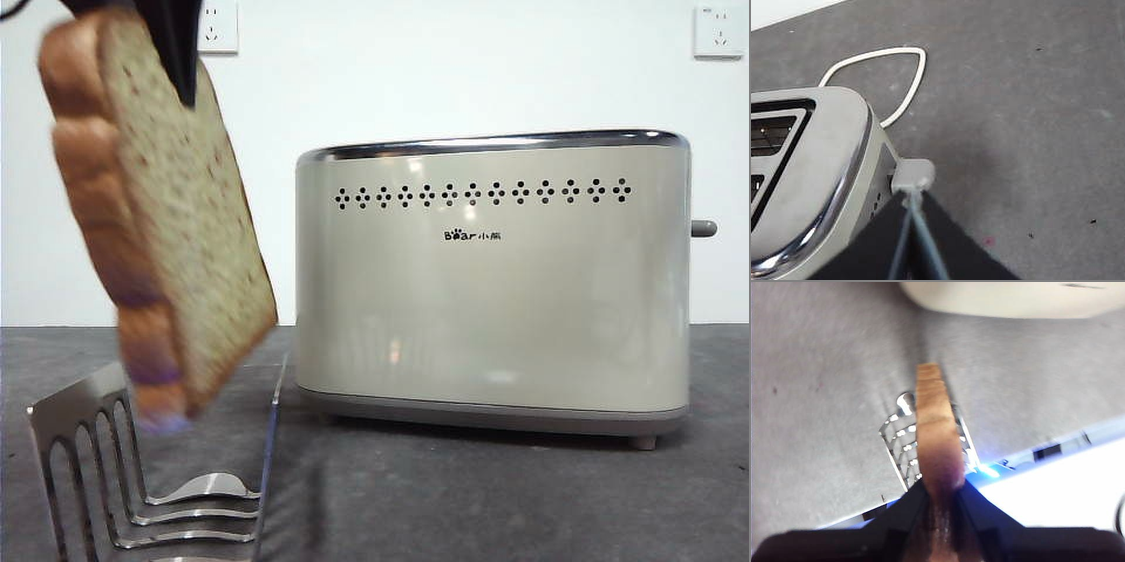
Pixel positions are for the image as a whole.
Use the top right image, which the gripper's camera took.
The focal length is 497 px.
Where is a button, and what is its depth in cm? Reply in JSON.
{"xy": [913, 174], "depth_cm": 34.2}
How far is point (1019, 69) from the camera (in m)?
0.57
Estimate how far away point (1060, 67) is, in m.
0.55
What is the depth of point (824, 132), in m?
0.32
